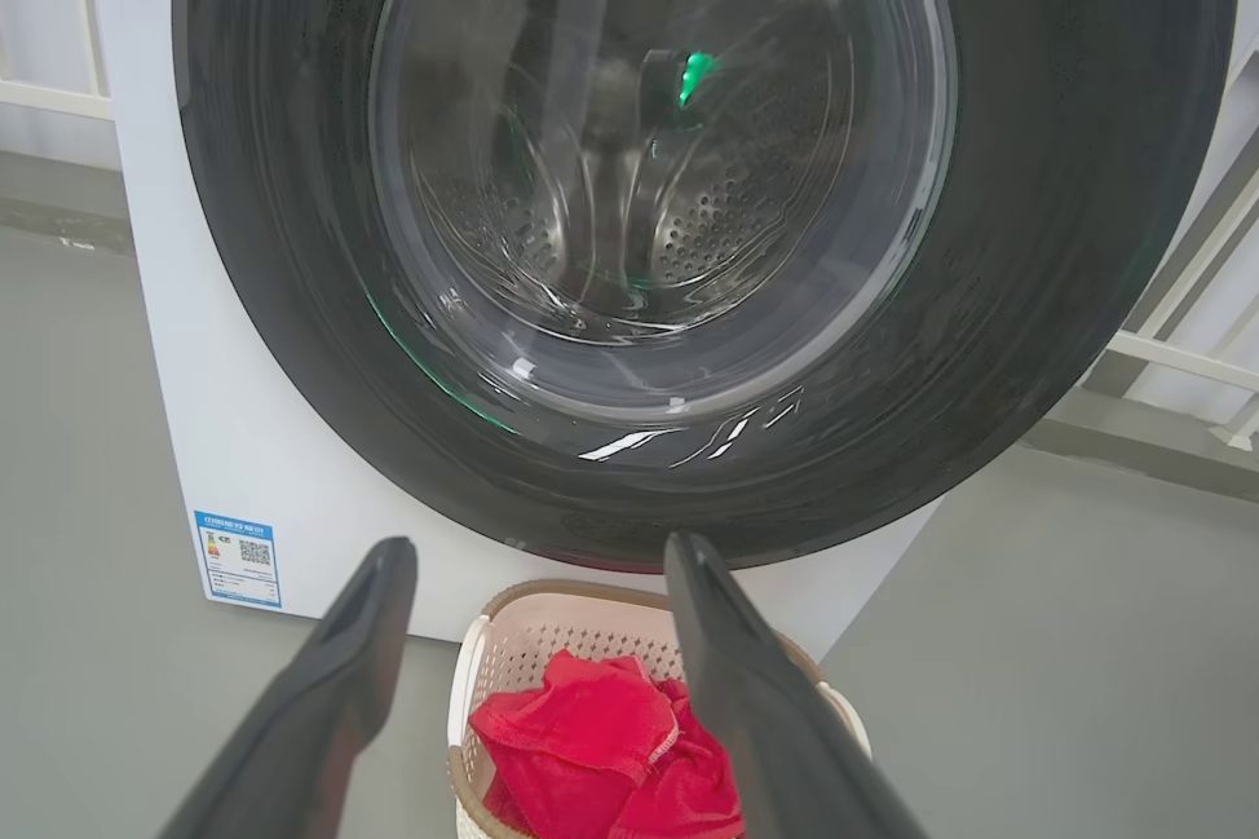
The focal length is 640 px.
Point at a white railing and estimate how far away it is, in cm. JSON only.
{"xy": [76, 101], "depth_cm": 102.6}
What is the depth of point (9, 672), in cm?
50.2
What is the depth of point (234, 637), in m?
0.56
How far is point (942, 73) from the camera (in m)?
0.30
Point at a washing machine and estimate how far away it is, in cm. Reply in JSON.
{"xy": [622, 269], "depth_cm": 42.1}
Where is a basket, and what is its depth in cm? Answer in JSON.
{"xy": [599, 622], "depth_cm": 53.6}
